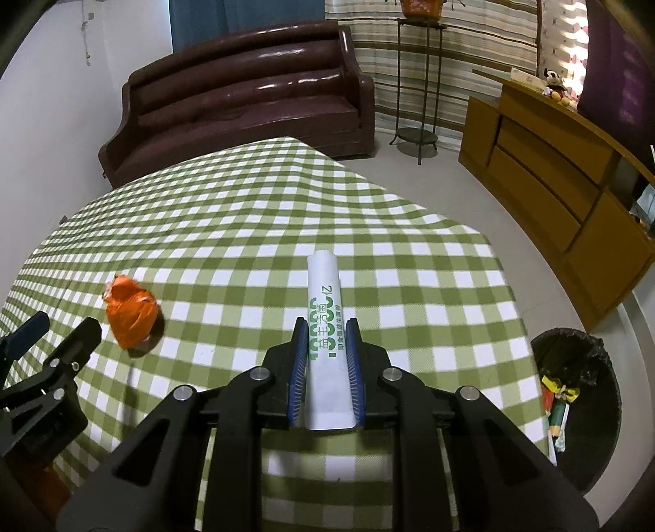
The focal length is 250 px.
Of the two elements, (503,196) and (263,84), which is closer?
(503,196)

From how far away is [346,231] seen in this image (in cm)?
20.5

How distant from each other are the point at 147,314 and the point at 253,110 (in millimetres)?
1653

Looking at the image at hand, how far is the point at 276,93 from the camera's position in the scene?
142.0 centimetres

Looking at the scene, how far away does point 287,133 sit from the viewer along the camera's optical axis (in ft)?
4.26

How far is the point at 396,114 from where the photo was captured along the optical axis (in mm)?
1540

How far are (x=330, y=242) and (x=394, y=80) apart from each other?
6.044ft

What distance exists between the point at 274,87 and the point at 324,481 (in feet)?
6.22

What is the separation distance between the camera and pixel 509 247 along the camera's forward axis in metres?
0.94

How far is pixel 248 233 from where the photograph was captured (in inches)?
8.36

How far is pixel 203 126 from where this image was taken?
1.30 meters

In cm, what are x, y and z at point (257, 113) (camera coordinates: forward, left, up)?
(131.2, 43.3, 92.5)

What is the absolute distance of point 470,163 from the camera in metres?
1.33

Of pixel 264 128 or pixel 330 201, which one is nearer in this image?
pixel 330 201

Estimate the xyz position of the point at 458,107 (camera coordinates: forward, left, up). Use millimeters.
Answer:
(1321, -894, 1078)

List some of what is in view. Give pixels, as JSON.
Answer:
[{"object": "wooden cabinet", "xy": [552, 184]}, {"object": "black-lined trash bin", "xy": [581, 405]}]

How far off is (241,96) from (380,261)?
5.923ft

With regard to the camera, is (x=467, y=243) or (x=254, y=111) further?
(x=254, y=111)
